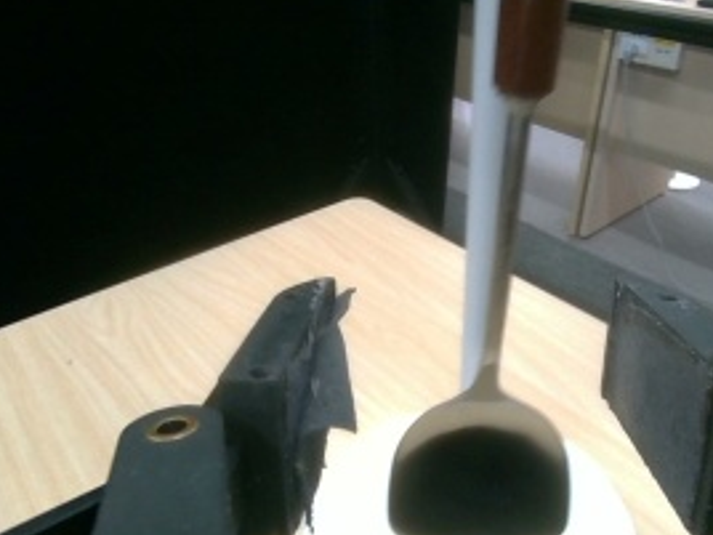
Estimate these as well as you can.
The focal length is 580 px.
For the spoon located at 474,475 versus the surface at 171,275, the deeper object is the surface at 171,275.
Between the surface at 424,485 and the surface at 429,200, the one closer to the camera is the surface at 424,485.
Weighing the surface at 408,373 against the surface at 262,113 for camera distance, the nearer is the surface at 408,373.
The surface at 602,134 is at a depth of 180.6cm.
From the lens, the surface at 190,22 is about 112.5cm away.
